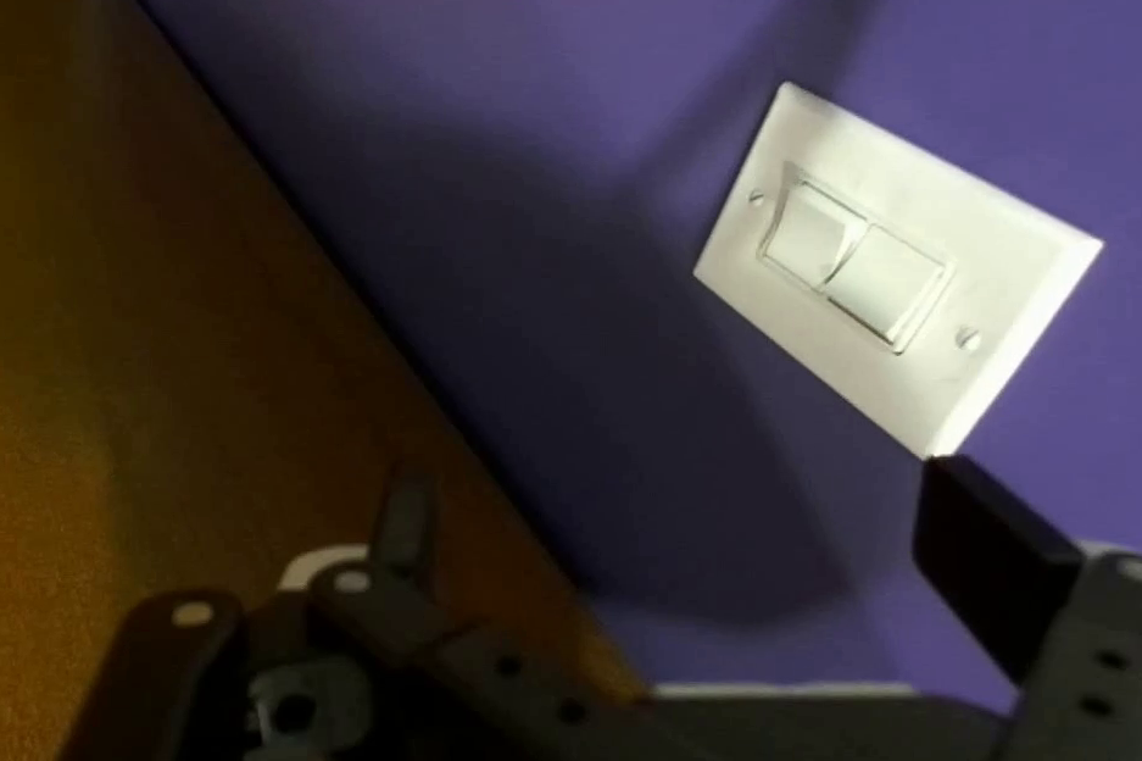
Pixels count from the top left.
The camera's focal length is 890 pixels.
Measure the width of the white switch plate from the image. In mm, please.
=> Roughly 79 millimeters
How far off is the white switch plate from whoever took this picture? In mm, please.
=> Roughly 255 millimeters
